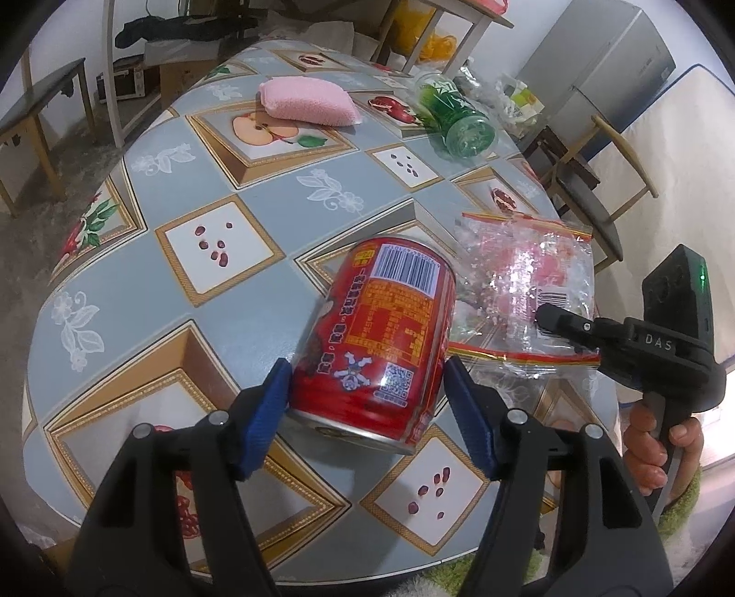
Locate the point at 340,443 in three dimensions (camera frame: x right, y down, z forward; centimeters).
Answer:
(-1.5, 8.1, 13.6)

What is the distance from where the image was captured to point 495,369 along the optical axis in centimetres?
18.7

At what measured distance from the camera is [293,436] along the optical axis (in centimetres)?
12.9

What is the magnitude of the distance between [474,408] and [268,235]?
0.524 feet

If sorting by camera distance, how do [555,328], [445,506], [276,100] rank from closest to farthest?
[445,506], [555,328], [276,100]

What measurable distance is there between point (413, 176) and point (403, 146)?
2.21 inches

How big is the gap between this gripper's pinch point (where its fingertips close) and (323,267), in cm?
7.9

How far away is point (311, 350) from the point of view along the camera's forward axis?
109mm

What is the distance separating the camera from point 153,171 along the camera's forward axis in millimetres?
162

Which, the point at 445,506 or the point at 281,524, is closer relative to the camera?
the point at 281,524

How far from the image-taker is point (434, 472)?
14.3cm

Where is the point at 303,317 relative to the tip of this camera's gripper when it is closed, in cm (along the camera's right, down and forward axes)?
(-3.8, -2.0, 3.2)

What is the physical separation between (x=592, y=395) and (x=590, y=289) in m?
0.14

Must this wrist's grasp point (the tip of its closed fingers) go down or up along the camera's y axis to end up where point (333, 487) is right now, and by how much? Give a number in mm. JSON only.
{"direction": "down", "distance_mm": 68}

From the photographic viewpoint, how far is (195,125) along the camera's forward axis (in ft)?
0.66

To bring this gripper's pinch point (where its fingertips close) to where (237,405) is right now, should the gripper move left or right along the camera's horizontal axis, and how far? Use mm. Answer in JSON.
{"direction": "left", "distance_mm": 43}

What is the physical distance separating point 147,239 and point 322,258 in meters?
0.12

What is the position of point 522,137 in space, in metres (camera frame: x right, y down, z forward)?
(0.900, -0.915, 1.303)

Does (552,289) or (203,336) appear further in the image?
(552,289)

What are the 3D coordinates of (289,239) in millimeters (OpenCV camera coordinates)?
(-54, -36, 183)

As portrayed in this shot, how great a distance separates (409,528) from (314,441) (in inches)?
3.16

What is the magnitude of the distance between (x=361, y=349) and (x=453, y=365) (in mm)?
38

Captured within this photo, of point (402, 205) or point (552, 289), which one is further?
point (402, 205)

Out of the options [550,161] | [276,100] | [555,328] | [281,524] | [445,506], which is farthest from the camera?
[550,161]

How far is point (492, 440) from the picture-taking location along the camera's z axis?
6.7 centimetres

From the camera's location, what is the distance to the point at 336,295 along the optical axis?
4.92 inches

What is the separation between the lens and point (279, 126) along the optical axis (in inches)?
9.38
